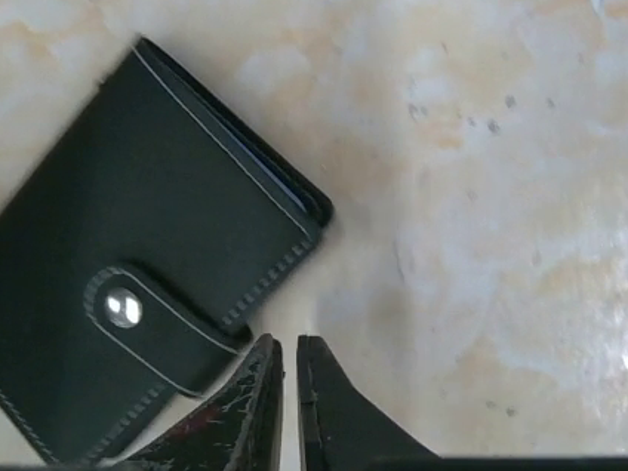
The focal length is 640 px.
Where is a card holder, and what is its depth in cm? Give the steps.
Position in the image: (162, 222)
Edge pixels: (7, 412), (246, 128)
Size in the image = sqrt((246 - 7)**2 + (412 - 128)**2) = 371 px
Physical size ~ 10.7 cm
Distance from the camera = focal length * physical size / size in the image = 640 * 10.7 / 371 = 18.5 cm
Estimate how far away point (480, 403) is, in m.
0.174
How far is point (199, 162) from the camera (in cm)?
16.8
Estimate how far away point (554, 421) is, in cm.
17.0
